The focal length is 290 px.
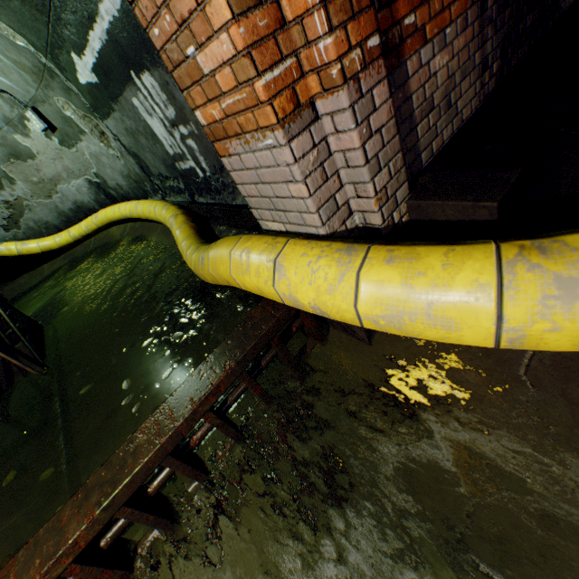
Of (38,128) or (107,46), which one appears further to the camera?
(38,128)

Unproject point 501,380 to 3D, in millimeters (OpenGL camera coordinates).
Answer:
(1115, -478, -1521)

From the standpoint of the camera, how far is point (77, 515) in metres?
1.45

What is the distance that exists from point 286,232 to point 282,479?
1609 millimetres

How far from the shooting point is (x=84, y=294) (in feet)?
20.4

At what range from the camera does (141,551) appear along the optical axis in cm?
174

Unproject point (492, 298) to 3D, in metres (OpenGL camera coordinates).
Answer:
(0.68, -0.03, -0.98)

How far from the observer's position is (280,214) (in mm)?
1826

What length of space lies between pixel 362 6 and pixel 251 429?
2.55 meters

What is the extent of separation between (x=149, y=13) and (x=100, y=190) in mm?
7469

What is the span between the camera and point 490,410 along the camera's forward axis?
149cm

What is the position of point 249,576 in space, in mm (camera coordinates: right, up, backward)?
(-221, -1577, -1590)

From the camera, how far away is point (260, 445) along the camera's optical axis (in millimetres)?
2096

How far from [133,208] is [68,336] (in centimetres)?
296

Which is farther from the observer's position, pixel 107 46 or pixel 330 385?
pixel 107 46

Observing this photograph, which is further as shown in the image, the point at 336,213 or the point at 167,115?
the point at 167,115

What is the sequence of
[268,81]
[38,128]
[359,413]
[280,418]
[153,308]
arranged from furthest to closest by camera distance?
[38,128] > [153,308] > [280,418] > [359,413] > [268,81]

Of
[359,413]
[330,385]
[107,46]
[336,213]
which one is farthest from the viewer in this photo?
[107,46]

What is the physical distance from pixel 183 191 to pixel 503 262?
16.0ft

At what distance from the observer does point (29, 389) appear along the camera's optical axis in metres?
3.93

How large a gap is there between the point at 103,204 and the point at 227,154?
7721 millimetres

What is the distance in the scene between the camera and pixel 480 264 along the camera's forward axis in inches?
40.0

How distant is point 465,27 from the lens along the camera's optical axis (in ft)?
6.37
